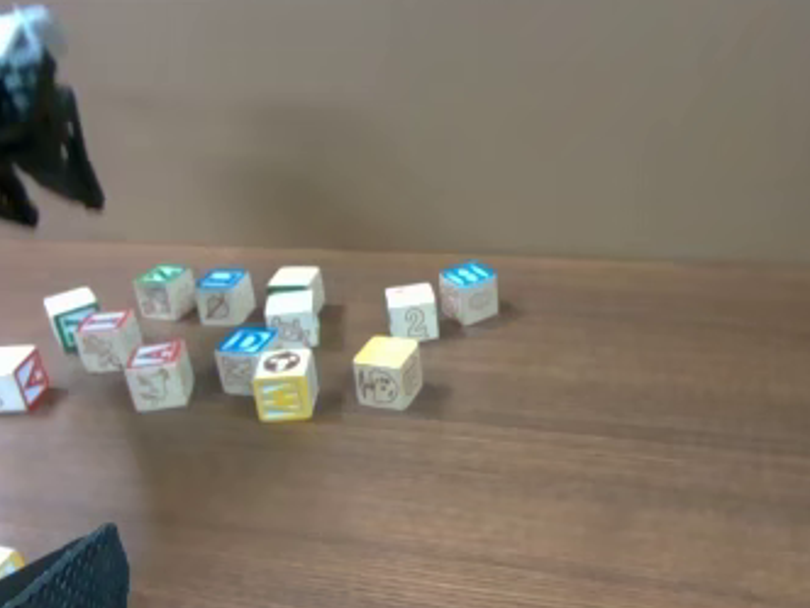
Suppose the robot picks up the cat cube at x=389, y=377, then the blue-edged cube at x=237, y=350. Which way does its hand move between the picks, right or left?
left
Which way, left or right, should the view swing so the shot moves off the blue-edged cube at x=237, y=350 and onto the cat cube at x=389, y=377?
right
